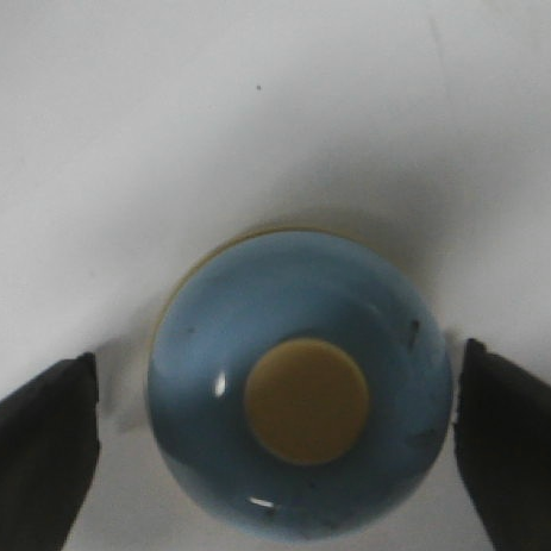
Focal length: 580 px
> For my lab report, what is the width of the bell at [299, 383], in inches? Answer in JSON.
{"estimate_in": 2.2}
